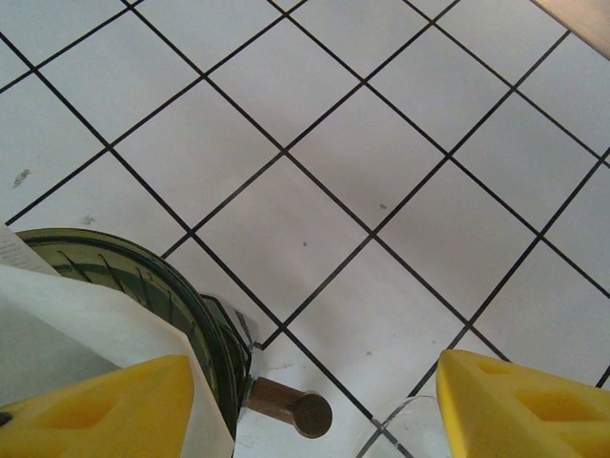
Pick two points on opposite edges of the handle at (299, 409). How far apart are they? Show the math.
Actual span ~ 4.8 cm
Opposite edges: (249, 384), (331, 425)
Span in pixels = sqrt((331 - 249)**2 + (425 - 384)**2) = 92 px
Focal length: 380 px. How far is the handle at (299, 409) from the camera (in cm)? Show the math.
Distance = focal length * actual span / span in pixels = 380 * 4.8 / 92 = 19.8 cm
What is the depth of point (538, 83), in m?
0.349
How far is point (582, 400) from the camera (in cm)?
6.5
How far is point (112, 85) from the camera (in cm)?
31.7
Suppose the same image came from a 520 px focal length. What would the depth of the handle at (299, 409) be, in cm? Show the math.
Distance = focal length * actual span / span in pixels = 520 * 4.8 / 92 = 27.1 cm
